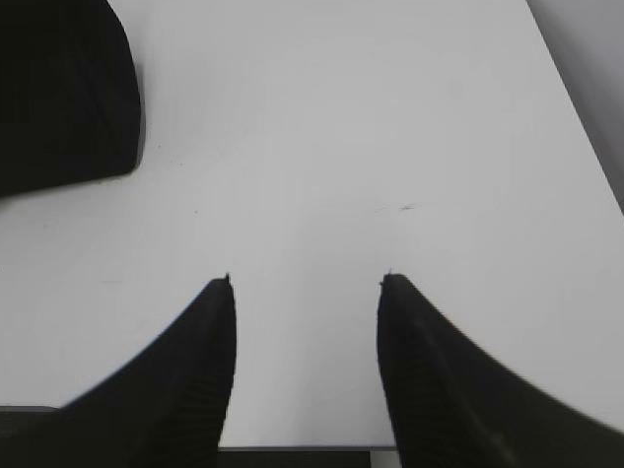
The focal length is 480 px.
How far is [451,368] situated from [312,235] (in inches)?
12.42

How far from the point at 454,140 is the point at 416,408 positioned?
38.9 centimetres

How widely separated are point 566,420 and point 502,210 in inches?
14.33

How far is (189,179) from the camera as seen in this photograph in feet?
1.390

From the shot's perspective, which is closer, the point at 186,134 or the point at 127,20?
the point at 186,134

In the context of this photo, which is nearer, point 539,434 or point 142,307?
point 539,434

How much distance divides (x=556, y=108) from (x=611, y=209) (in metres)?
0.118

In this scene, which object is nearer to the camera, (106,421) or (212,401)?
(106,421)

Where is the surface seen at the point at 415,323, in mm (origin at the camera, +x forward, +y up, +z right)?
(94, -17, 20)

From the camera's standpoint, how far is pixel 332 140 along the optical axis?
0.447 m

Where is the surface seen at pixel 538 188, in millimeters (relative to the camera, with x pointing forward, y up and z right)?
(416, 39, 194)

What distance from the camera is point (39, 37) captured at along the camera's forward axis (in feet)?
1.077

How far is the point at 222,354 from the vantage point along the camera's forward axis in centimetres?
10.2

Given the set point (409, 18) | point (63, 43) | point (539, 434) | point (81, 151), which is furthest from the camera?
point (409, 18)

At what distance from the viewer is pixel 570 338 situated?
1.137 ft

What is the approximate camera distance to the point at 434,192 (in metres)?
0.415

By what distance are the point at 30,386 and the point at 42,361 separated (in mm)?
18

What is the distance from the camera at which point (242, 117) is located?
0.461m

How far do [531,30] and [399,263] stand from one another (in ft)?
1.093

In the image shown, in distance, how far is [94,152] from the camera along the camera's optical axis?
40.3 centimetres

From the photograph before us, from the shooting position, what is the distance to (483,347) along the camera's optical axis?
1.122ft

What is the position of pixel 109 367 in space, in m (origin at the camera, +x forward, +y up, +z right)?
(0.342, -0.093, -0.140)

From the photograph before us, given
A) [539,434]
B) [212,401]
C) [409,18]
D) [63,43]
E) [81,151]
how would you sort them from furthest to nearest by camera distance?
[409,18], [81,151], [63,43], [212,401], [539,434]
